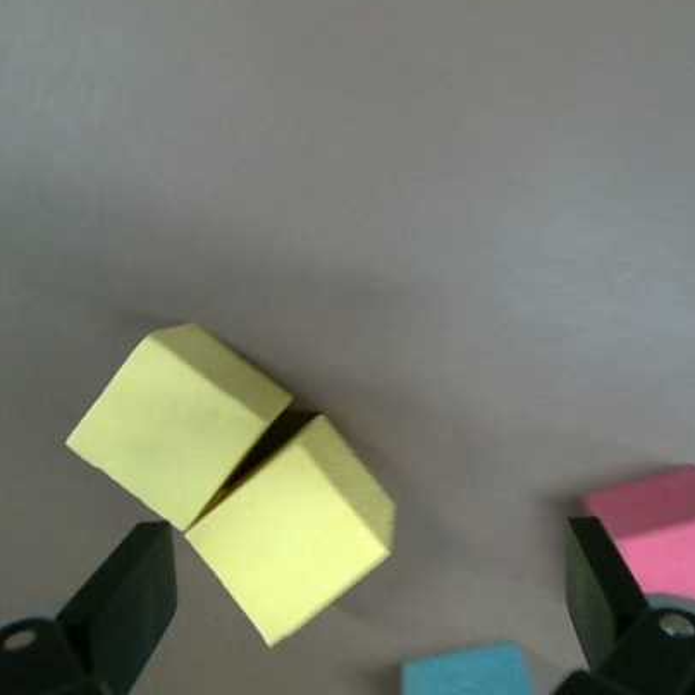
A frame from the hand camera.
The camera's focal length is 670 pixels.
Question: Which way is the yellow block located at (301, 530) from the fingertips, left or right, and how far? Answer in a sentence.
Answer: Lining my fingers up with the yellow block located at (301, 530) takes a sideways move of 3.4 centimetres to the left.

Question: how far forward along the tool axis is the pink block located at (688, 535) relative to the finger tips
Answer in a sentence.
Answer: To be level with the pink block located at (688, 535), the gripper must still advance 10.3 centimetres.

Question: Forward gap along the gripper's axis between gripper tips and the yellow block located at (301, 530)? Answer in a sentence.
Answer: The forward offset of the yellow block located at (301, 530) from the gripper's fingertips along the gripper's pointing direction is 9.9 centimetres.

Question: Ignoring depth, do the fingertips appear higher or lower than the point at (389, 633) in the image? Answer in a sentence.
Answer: In the image, the fingertips appear higher than the point at (389, 633).

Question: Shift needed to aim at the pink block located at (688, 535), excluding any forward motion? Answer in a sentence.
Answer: Before approaching the pink block located at (688, 535), the arm must first move 12.5 centimetres to the right and 5.7 centimetres down.

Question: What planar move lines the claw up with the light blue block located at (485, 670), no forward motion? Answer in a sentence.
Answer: The gripper is lined up with the light blue block located at (485, 670) once it moves 4.6 centimetres to the right and 14.0 centimetres down.

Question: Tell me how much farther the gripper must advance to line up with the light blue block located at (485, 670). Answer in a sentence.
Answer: The gripper's remaining advance to be level with the light blue block located at (485, 670) is 13.5 centimetres.

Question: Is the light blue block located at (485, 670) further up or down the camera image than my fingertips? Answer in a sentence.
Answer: The light blue block located at (485, 670) is further down in the camera image.

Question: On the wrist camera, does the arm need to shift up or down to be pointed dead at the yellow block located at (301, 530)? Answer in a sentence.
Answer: To point straight at the yellow block located at (301, 530), the robot's hand shifts in its camera picture down.

